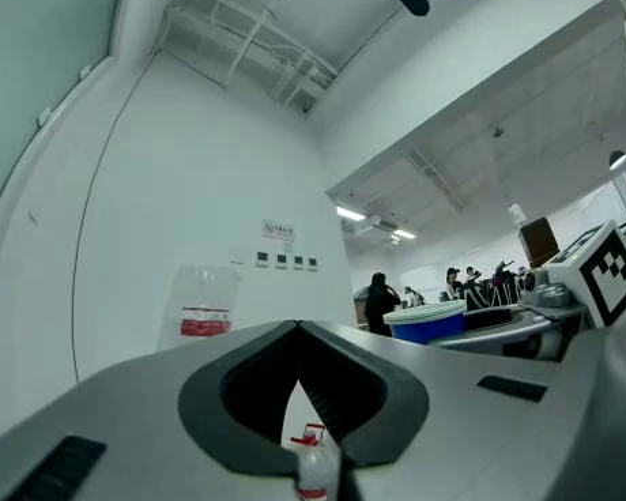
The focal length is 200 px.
How far is the spot at pixel 475,215 from me, looking through this camera?
A) 2.83 m
B) 5.09 m
Answer:
B
From where the camera sits, does the spot at pixel 193,234 lie nearer than the spot at pixel 417,200?
A) No
B) Yes
Answer:
B
The spot at pixel 214,272 and the spot at pixel 380,127: how much farther off is the second one?
A) 0.07 m
B) 0.33 m
C) 0.16 m
D) 0.71 m
Answer:
D
which is nearer, the spot at pixel 483,170 or the spot at pixel 361,112
A) the spot at pixel 361,112
B) the spot at pixel 483,170
Answer:
A
